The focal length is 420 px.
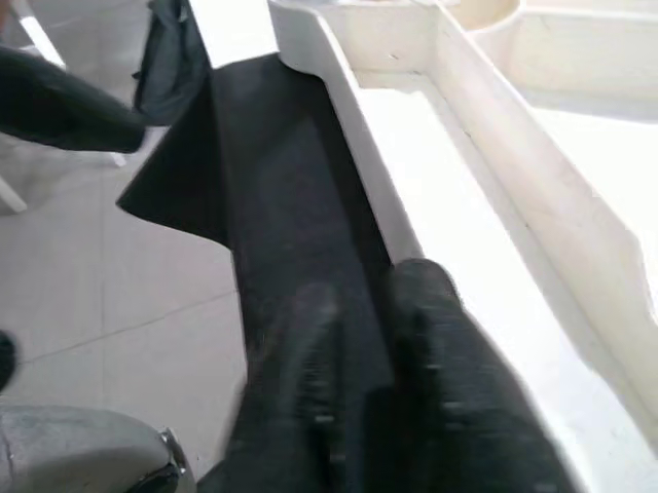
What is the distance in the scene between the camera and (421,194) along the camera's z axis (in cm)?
17.8

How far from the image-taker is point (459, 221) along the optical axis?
0.551 feet

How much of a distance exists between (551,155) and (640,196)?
0.187 ft

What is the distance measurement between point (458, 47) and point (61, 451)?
37.0 cm

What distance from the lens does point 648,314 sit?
4.48 inches

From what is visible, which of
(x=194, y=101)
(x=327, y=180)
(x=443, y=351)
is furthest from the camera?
(x=194, y=101)

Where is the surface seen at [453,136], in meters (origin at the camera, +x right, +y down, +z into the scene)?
(0.061, -0.052, 0.200)

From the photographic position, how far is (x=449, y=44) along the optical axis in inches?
8.06

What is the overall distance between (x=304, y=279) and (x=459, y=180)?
8.2 cm

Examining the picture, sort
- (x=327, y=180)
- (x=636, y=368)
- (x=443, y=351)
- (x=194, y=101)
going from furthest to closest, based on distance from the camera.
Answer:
(x=194, y=101) → (x=327, y=180) → (x=636, y=368) → (x=443, y=351)

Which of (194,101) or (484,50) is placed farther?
(194,101)

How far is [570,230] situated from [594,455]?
0.07 metres

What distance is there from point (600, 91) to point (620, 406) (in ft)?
0.53

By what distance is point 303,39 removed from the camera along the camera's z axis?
0.684 feet

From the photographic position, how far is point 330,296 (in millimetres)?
85

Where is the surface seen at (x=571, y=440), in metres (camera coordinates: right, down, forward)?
(0.067, 0.054, 0.115)

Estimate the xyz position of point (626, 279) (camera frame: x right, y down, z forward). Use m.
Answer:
(0.089, 0.011, 0.123)

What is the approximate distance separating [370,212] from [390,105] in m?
0.08

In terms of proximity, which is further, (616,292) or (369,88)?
(369,88)

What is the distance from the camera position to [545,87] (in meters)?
0.21

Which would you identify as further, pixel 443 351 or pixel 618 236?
pixel 618 236

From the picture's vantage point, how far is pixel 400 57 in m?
0.23

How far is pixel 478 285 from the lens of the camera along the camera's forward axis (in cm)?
15.1
